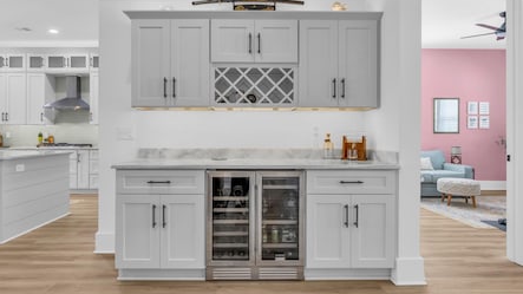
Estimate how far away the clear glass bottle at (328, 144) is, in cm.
382.2
